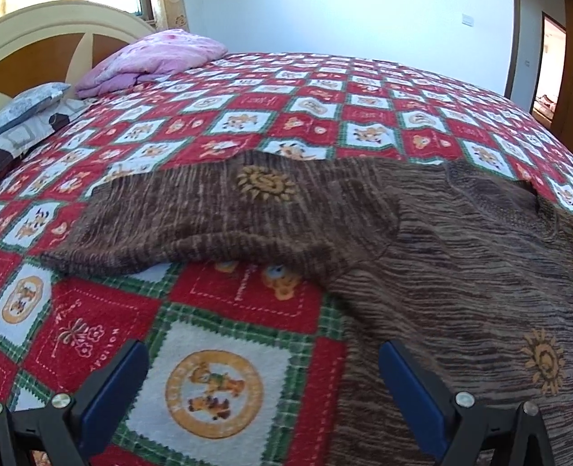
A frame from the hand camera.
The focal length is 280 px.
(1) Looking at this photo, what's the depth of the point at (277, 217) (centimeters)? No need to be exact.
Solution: ~22 centimeters.
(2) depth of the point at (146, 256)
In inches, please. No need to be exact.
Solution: ~7 inches.
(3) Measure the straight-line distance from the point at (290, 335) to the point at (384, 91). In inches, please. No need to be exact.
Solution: ~23 inches.
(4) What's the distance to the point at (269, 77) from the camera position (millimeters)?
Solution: ~629 millimeters.
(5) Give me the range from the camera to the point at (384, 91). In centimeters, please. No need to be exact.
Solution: ~54 centimeters.
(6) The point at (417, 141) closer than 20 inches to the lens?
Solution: Yes.
